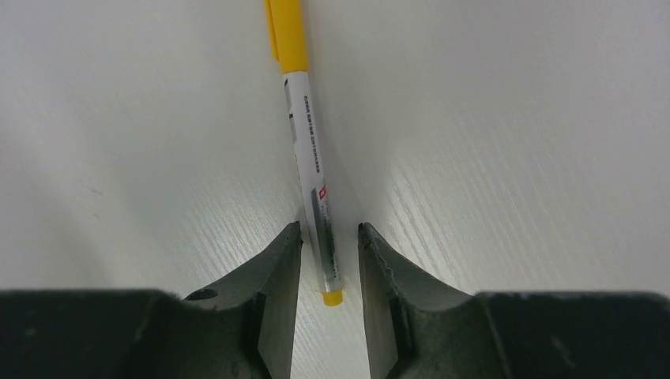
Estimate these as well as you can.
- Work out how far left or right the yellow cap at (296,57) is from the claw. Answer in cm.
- It comes to 1.3 centimeters to the left.
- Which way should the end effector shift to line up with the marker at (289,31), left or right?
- I'm going with left.
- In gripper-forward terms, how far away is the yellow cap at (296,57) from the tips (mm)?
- 45 millimeters.
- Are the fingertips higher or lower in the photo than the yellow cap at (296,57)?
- The fingertips are lower in the photo.
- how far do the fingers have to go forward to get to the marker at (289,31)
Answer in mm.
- Roughly 50 millimeters ahead of the tips.
